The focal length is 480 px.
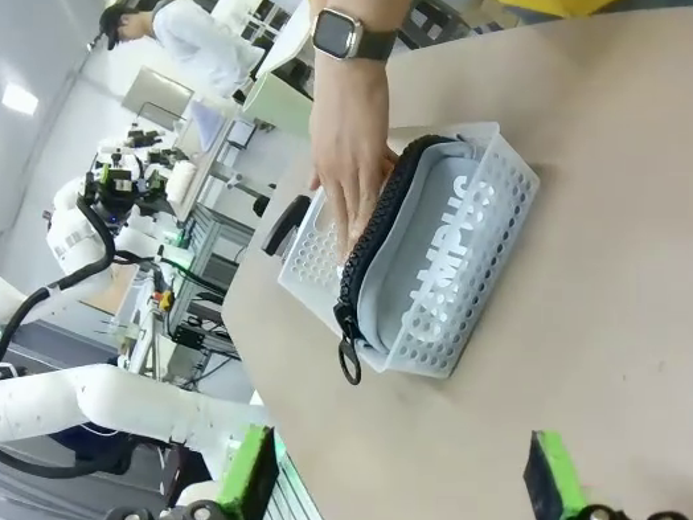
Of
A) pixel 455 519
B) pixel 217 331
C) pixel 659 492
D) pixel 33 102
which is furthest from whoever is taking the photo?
pixel 33 102

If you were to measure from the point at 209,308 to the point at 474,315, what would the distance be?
6.588 ft

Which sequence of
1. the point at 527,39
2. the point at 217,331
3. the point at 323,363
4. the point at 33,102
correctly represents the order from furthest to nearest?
the point at 33,102
the point at 217,331
the point at 323,363
the point at 527,39

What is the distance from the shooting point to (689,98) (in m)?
0.281

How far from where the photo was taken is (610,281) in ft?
0.975

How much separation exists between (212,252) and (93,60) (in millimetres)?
2928

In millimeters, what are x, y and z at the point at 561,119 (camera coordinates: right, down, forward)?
(193, -130, 394)

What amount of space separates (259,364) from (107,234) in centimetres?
41.9

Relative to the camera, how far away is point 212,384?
8.823 ft

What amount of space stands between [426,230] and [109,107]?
448.6 cm

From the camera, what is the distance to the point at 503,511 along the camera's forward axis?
292mm

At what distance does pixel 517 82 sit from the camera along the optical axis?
0.470 meters

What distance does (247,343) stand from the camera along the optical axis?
0.821 metres

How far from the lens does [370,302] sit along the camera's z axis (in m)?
0.376

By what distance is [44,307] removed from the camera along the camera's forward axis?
815 mm

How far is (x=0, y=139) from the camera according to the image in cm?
316.1

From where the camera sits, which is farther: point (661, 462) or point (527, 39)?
point (527, 39)

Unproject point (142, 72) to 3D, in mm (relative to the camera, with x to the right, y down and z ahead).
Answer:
(-1874, -1731, 3896)

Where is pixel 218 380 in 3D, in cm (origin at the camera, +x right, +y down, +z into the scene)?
(-74.6, 68.8, 265.4)

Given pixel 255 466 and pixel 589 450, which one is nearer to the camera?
pixel 255 466

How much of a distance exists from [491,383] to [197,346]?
222.6cm

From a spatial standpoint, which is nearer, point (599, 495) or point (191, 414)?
point (599, 495)

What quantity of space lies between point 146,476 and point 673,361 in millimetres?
3737
